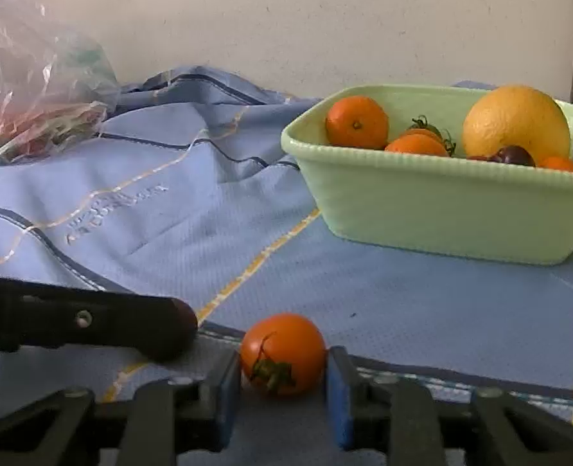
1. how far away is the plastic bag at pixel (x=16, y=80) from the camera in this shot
43.2 centimetres
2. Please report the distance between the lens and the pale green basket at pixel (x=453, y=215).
20.5 centimetres
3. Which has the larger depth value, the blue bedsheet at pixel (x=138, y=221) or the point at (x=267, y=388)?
the blue bedsheet at pixel (x=138, y=221)
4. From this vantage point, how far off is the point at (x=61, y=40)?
44.7 centimetres
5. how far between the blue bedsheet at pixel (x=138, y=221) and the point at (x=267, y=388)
17.7 centimetres
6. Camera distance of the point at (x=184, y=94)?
48.6 centimetres
